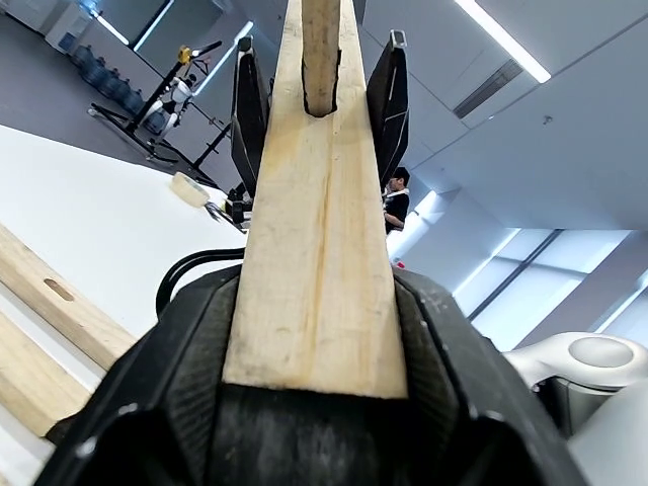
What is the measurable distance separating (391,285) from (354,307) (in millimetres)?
12

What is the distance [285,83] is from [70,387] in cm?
25.2

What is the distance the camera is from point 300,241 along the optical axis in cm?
8.4

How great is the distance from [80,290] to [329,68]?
1.192ft

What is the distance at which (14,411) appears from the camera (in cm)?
19.5

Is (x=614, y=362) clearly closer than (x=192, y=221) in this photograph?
Yes

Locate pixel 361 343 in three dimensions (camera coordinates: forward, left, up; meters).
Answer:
(0.069, -0.008, -0.019)

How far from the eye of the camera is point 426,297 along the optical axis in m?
0.07

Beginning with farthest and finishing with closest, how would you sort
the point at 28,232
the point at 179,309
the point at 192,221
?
1. the point at 192,221
2. the point at 28,232
3. the point at 179,309

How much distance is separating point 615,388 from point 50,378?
428 millimetres

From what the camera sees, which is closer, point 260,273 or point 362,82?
point 260,273

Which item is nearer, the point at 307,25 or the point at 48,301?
the point at 307,25

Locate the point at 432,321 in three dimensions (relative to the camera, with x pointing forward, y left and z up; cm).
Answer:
(6.1, -2.1, -1.2)

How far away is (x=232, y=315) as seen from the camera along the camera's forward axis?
7.2 centimetres

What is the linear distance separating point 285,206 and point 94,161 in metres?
0.71

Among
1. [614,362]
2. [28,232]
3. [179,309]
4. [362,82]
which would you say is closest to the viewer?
[179,309]

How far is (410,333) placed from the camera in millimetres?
66

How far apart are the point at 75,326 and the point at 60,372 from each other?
0.06 metres

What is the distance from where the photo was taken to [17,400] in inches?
7.58

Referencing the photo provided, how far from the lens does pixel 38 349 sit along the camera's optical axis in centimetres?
22.3

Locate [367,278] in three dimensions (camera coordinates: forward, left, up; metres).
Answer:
(0.079, -0.011, -0.005)

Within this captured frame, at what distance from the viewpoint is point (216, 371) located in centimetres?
6.2

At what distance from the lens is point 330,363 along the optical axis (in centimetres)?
6.6
